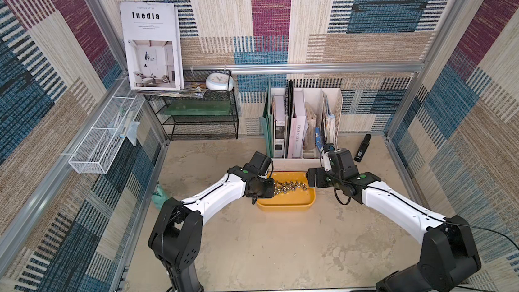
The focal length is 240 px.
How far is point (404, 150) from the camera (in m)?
1.158
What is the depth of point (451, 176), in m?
0.862
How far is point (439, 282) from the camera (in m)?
0.450
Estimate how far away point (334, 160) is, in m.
0.692
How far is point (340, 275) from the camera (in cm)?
81.3
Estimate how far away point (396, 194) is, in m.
0.557
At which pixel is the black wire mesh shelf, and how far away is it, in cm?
(198, 111), 95.5 cm
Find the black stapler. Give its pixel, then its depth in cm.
(364, 145), 113.3 cm
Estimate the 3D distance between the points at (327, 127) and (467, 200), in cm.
53.4
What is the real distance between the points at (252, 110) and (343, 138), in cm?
48.8
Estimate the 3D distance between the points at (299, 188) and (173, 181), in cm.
56.9
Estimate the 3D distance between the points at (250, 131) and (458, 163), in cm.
88.4
